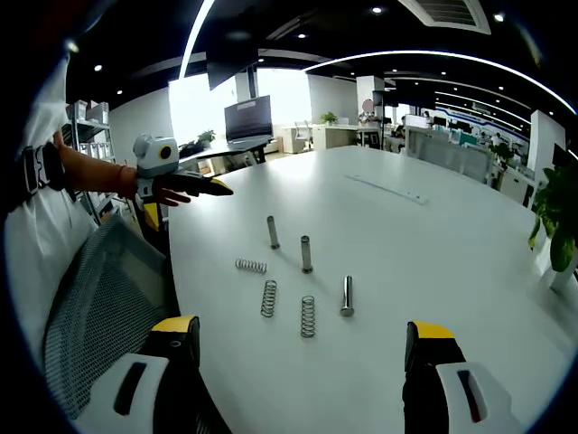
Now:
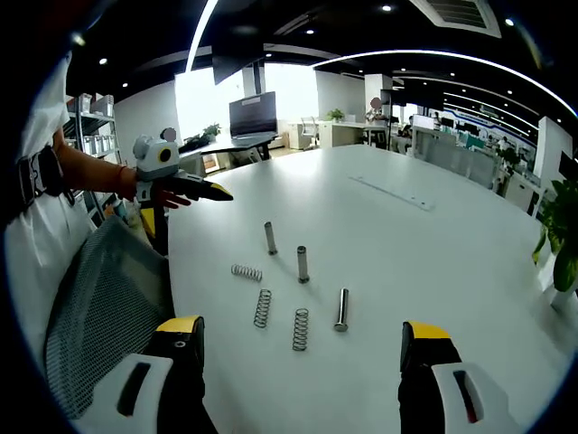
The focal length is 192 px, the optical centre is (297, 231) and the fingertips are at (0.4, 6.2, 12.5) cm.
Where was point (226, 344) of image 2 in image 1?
[232, 334]
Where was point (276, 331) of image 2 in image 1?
[283, 319]
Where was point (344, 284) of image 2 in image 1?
[347, 273]
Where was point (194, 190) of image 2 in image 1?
[194, 186]
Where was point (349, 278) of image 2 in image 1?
[351, 269]
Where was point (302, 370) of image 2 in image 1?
[309, 357]
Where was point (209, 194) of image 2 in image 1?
[210, 190]
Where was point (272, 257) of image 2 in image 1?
[274, 251]
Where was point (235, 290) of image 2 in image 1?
[239, 283]
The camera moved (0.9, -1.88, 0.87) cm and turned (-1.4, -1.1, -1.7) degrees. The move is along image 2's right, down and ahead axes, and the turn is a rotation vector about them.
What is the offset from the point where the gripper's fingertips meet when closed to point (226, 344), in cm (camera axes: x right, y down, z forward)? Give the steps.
In image 1: (232, 334)
Lens distortion: too large to triangulate
Depth by eye ≈ 19.1 cm
Right of the camera ≈ -8.5 cm
Down from the camera ≈ 13.5 cm
From the fingertips = (right, down, depth) - fingertips = (-8.5, 13.5, 19.1) - (0.4, 6.2, 12.5) = (-8.9, 7.3, 6.6) cm
Would closing now pinch that exact spot? no
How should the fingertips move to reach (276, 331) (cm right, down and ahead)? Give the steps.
In image 1: (283, 319)
Lens distortion: too large to triangulate
Depth by eye ≈ 20.6 cm
Right of the camera ≈ -2.4 cm
Down from the camera ≈ 11.8 cm
From the fingertips = (right, down, depth) - fingertips = (-2.4, 11.8, 20.6) - (0.4, 6.2, 12.5) = (-2.8, 5.6, 8.1) cm
Would closing now pinch that exact spot? no
